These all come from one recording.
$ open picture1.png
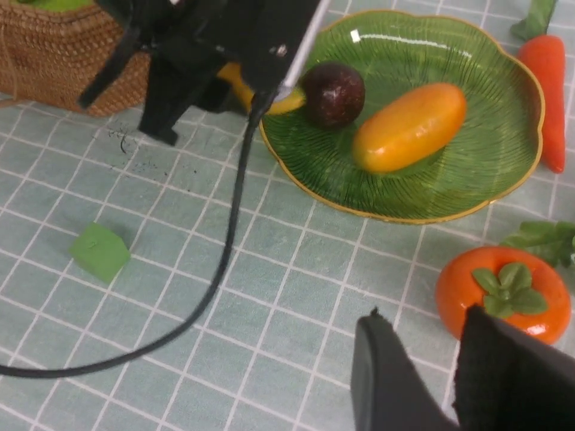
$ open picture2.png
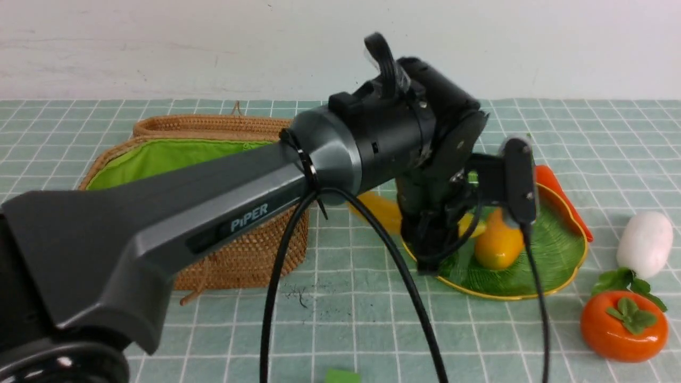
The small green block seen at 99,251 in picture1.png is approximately 0.049 m in width.
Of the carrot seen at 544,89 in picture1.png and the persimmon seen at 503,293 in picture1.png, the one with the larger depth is the carrot.
